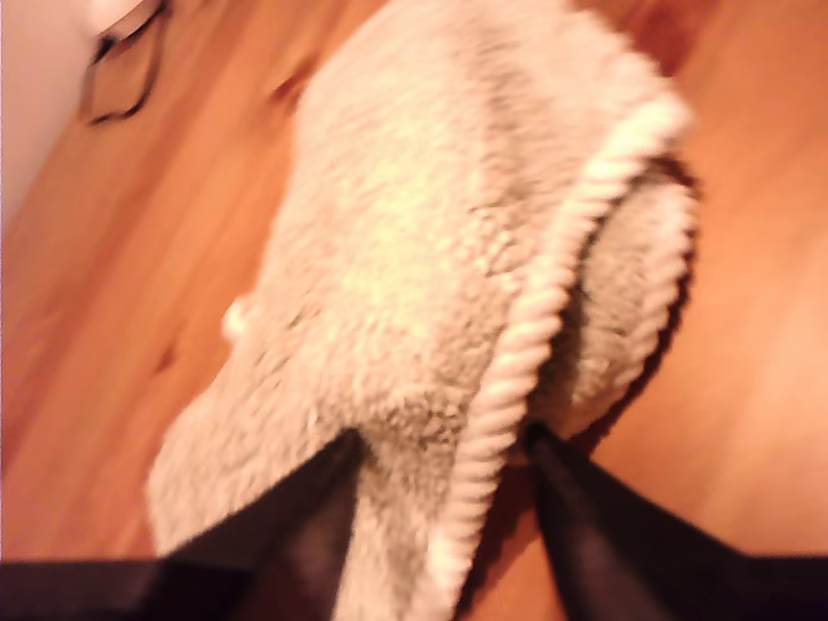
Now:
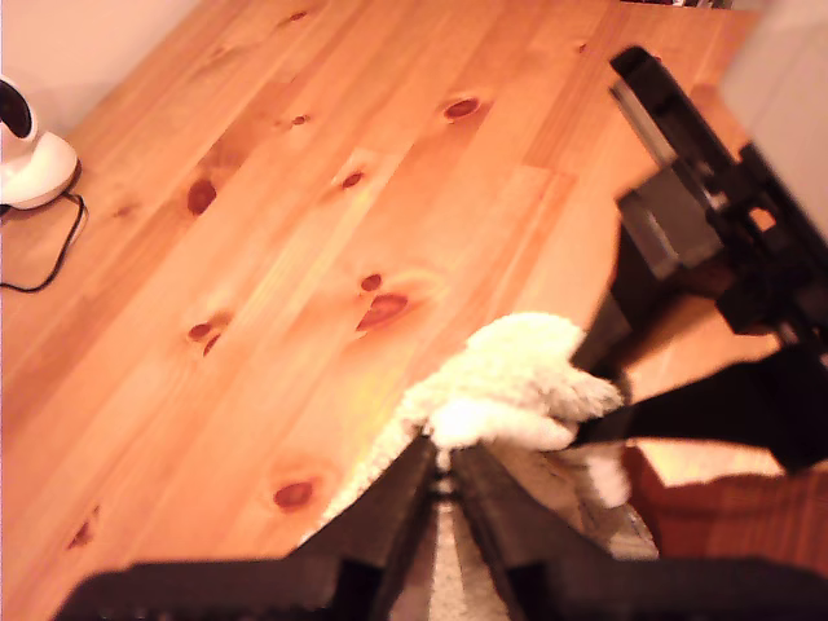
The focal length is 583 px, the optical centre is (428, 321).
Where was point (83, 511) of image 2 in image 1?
[169, 331]
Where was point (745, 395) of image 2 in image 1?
moved
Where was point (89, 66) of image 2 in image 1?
out of view
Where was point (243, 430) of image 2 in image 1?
hidden
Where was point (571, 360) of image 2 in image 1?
out of view
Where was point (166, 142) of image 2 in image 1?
out of view
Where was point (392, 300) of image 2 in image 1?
out of view
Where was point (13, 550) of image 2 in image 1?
[108, 386]
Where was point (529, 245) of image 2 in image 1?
out of view
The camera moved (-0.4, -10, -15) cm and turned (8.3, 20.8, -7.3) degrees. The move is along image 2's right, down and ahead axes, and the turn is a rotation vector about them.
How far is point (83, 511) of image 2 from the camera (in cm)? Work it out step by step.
In image 1: (169, 331)
Lens distortion: small
Without the rotation = (169, 331) rotated by (-8.3, -20.8, 7.3) degrees = (-160, 373)
Shift in x = -160 − 83 = -243 px
Pixels from centre = -160 − 428 = -588 px
Depth = (focal length × move right − pixels from centre × move ahead) ÷ shift = (583 × (-0.4) − (-588) × (-15)) ÷ (-243) = (-233.2 − 8820) ÷ (-243) = -9053.2 ÷ (-243) = 37.3 cm
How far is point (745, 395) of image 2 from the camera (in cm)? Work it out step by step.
In image 1: it moved, so can't triangulate
Depth by eye ≈ 14.2 cm
